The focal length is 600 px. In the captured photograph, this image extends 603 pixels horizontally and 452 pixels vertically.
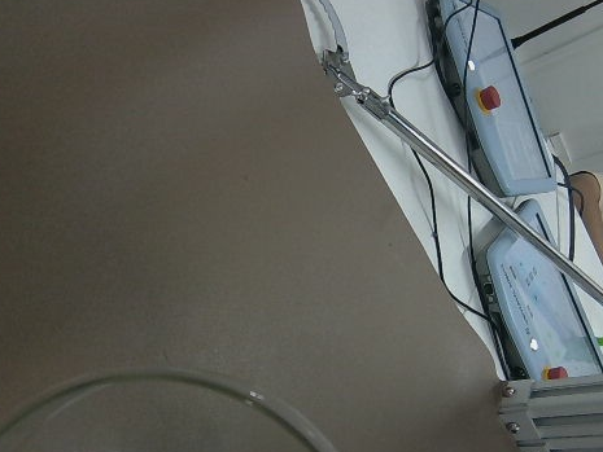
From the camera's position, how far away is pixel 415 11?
2.535 feet

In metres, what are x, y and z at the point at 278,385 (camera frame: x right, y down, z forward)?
(-0.011, 0.076, 0.284)

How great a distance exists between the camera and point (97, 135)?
0.252 metres

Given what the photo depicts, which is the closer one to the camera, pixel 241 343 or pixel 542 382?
pixel 241 343

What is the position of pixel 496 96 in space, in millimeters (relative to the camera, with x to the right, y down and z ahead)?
(242, -162, 749)

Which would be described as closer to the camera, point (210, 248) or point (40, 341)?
point (40, 341)

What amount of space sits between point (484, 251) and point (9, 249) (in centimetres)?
56.6

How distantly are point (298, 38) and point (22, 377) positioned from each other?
25.8 centimetres

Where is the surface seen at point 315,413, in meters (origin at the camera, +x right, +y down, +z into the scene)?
(0.007, 0.094, 0.296)

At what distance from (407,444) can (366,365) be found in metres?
0.055

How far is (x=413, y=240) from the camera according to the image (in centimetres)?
41.1

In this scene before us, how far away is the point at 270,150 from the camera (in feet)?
1.077

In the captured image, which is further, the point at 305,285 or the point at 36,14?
the point at 305,285

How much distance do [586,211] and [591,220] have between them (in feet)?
0.069

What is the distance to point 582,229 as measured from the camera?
1.031 meters

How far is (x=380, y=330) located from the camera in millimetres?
355

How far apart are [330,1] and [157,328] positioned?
46.9cm

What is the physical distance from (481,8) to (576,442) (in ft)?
2.174

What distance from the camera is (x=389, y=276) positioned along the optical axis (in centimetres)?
37.8

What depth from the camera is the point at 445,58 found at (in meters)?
0.772

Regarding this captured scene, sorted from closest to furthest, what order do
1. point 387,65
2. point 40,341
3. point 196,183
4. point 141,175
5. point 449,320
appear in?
point 40,341 < point 141,175 < point 196,183 < point 449,320 < point 387,65

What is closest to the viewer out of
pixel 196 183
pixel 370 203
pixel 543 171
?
pixel 196 183

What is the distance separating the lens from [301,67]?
37.2cm
